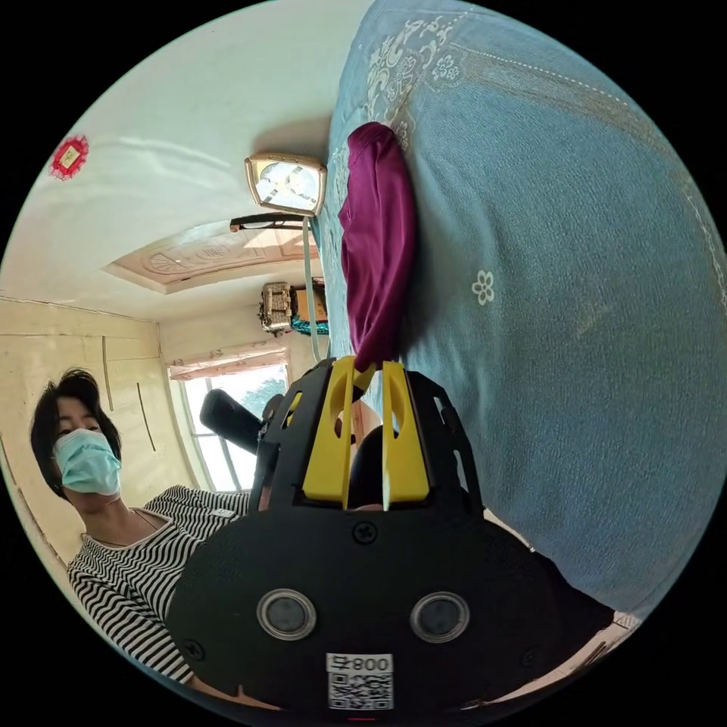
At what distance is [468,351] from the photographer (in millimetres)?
143

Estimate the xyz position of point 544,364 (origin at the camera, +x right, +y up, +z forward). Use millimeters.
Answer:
(89, 1, 84)

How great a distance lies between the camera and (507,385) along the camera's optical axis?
0.359ft

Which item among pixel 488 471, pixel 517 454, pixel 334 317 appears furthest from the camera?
pixel 334 317

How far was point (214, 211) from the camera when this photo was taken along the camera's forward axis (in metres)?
0.799

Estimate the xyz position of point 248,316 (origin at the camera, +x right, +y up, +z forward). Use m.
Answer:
(-1.742, 0.751, 2.764)

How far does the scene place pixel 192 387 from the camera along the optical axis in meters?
2.923

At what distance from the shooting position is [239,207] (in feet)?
2.777

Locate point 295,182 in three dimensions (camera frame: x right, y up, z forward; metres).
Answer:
(-0.307, 0.797, 0.672)

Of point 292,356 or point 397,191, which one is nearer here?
point 397,191

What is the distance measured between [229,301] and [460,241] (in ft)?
10.223

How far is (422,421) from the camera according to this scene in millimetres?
81

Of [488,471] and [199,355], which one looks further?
[199,355]

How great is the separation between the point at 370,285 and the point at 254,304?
3.054 meters

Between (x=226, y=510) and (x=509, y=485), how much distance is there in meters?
0.461

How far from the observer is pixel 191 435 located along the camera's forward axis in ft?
9.657

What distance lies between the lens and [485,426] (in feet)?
0.420

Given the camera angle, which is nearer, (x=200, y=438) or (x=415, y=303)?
(x=415, y=303)

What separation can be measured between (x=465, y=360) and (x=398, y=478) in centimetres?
11.3

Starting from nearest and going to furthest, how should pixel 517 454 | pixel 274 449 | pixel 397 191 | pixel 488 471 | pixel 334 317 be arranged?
pixel 274 449 → pixel 517 454 → pixel 488 471 → pixel 397 191 → pixel 334 317

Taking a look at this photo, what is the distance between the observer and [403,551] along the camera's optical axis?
0.129ft

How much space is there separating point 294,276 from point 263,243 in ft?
2.200

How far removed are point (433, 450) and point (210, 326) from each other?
11.661 feet
